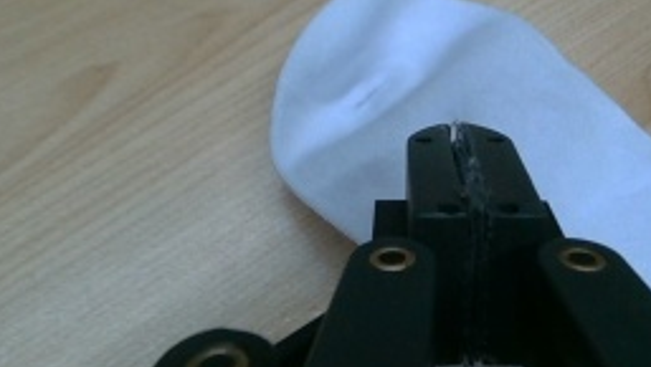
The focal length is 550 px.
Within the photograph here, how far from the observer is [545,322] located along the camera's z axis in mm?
68

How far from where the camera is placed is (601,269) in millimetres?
67

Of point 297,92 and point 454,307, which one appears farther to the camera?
point 297,92

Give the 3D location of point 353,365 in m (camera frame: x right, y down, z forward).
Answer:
(0.003, 0.018, 0.055)

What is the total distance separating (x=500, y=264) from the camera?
3.11 inches

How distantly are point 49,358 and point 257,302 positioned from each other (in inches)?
1.87

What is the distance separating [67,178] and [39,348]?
4.2 cm

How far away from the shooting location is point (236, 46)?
6.66 inches

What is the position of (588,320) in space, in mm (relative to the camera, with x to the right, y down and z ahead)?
(29, 15, 59)

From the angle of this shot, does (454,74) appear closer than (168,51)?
Yes

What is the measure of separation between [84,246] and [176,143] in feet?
0.112

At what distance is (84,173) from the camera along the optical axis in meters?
0.156

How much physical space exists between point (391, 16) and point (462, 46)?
0.023 m

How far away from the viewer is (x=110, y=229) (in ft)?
0.489

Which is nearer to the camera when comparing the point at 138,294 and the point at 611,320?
the point at 611,320

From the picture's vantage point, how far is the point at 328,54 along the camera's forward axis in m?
0.143

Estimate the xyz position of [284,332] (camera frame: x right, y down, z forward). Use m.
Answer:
(-0.009, 0.035, 0.136)

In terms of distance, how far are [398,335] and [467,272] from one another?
0.084 ft

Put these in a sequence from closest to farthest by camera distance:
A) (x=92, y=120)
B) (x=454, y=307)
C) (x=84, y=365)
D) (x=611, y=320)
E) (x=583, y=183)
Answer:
1. (x=611, y=320)
2. (x=454, y=307)
3. (x=583, y=183)
4. (x=84, y=365)
5. (x=92, y=120)

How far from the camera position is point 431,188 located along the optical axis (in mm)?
86

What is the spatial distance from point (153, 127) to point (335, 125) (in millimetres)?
57

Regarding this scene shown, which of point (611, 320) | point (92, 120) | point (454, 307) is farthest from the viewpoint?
point (92, 120)

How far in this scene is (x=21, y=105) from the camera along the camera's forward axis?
165 mm
